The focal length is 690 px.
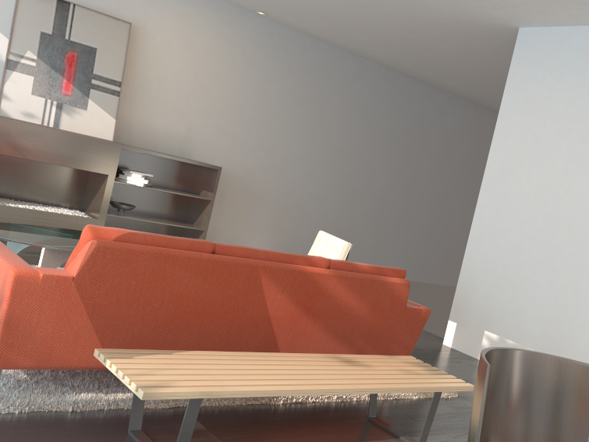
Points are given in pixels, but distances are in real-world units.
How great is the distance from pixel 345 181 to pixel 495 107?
10.4 ft

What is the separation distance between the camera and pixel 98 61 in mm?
7507

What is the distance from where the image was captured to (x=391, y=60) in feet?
31.4

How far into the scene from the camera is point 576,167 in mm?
5830

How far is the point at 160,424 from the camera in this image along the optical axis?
129 inches

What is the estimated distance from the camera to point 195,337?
3483 mm

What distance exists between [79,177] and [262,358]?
4.43 meters

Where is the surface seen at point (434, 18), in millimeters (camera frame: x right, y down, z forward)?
(1417, -2060, 6909)

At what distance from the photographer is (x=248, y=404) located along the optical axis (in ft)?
12.4

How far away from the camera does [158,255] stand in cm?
319

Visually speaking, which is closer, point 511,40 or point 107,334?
point 107,334

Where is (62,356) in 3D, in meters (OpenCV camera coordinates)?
(-1.02, 0.60, 3.13)

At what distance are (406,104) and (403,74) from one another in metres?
0.47

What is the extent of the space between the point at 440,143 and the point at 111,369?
30.0 feet

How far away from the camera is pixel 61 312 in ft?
9.97

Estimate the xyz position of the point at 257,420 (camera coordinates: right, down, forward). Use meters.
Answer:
(-0.19, 1.02, 3.59)

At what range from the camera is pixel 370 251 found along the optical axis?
35.3 feet

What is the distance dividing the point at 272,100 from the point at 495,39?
316 centimetres

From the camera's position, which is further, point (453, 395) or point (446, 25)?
point (446, 25)

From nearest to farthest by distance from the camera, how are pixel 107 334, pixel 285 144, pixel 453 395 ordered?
pixel 107 334, pixel 453 395, pixel 285 144

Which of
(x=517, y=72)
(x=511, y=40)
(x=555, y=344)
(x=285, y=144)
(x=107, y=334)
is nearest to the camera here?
(x=107, y=334)

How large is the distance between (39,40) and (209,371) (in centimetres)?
528

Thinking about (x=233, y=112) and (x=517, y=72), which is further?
(x=233, y=112)
